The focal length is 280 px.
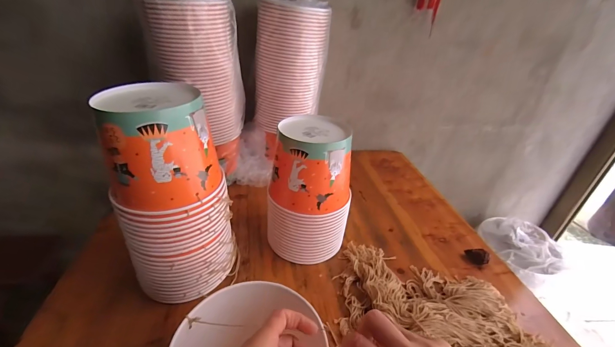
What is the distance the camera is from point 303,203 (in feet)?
1.61

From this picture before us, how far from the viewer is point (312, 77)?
0.70 metres

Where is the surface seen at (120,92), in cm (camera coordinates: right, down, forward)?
(-24.3, -10.5, 36.9)

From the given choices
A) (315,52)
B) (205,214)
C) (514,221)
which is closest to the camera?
(205,214)

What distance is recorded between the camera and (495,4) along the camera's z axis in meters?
0.84

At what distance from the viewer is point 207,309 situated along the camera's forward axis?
33.1cm

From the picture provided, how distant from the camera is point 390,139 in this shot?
993 mm

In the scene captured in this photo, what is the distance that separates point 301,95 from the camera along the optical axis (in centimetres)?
70.5

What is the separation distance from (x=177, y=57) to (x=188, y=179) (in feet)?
0.99

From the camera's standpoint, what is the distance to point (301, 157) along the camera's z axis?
0.46 meters

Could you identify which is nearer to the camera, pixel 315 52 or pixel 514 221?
pixel 315 52

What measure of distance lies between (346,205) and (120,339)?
1.388 feet

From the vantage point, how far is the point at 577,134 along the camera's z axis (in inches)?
43.55

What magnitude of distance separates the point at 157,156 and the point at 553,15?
121.1 cm

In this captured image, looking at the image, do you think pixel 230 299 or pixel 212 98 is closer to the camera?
pixel 230 299

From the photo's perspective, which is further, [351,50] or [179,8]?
[351,50]

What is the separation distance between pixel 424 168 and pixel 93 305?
105.7cm

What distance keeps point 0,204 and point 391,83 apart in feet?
4.31

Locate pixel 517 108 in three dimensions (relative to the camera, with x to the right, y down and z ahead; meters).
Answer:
(0.756, -0.234, 1.020)

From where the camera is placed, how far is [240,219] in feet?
2.17

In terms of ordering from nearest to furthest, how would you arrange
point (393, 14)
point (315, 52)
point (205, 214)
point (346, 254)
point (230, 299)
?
point (230, 299) → point (205, 214) → point (346, 254) → point (315, 52) → point (393, 14)

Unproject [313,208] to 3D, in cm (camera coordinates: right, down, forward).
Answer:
(1.1, 6.0, 49.3)

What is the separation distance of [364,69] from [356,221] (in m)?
0.48
